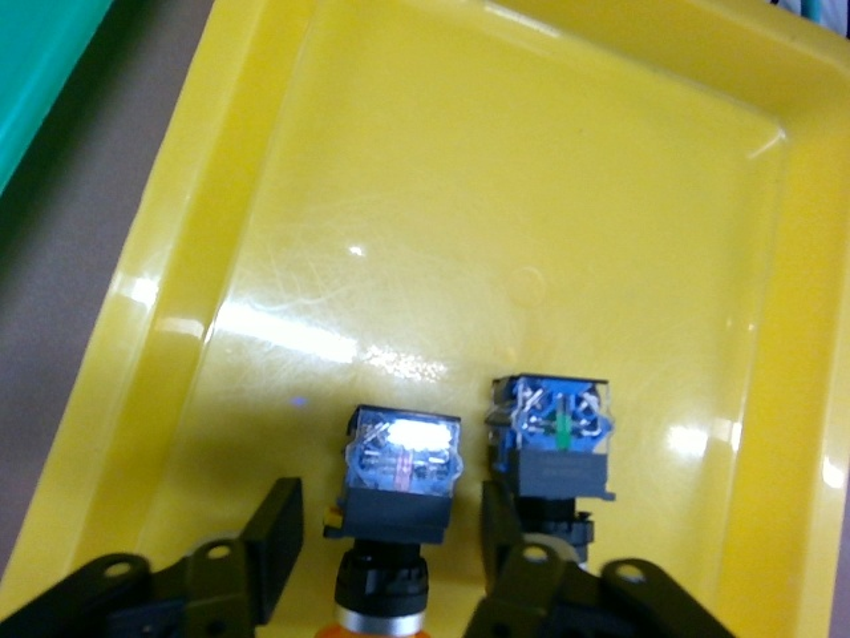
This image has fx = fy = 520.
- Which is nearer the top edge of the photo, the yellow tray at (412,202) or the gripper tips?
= the yellow tray at (412,202)
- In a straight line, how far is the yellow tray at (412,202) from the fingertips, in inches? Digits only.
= 4.3
